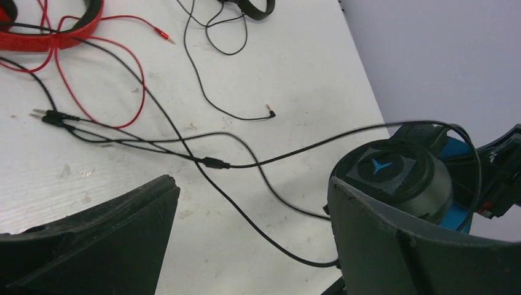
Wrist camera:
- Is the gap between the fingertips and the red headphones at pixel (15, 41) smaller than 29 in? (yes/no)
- Yes.
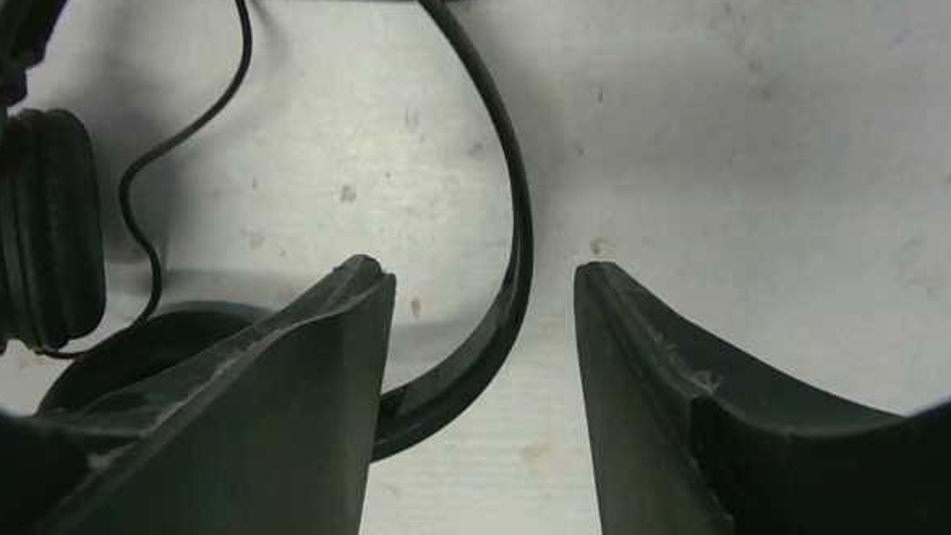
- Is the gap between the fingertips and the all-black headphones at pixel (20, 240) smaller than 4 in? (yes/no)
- No.
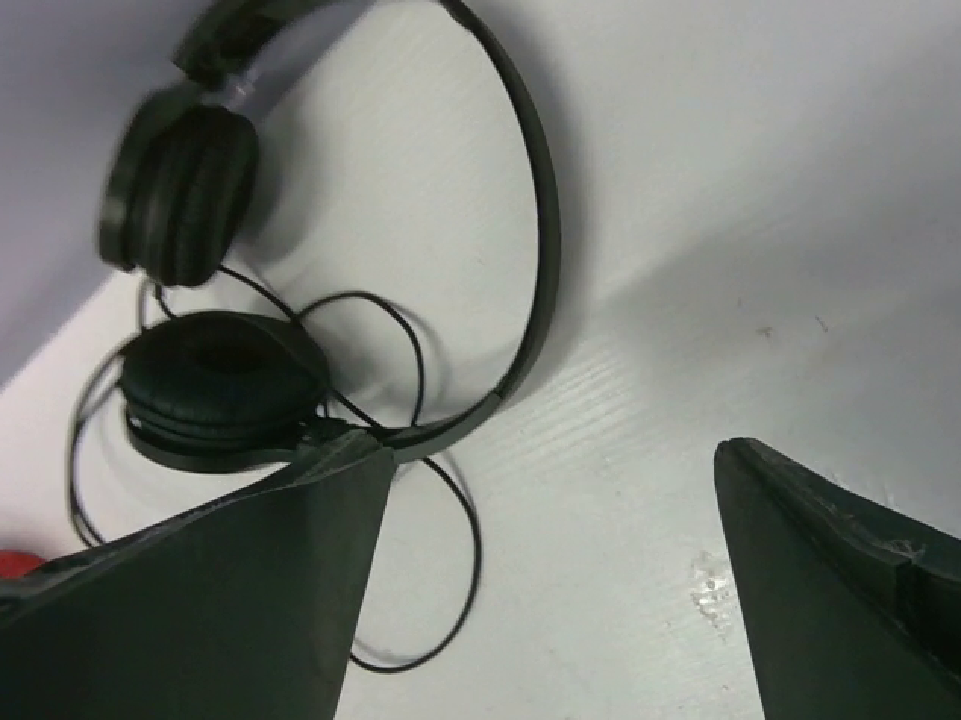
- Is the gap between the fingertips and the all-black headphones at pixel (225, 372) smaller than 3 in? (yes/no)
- No.
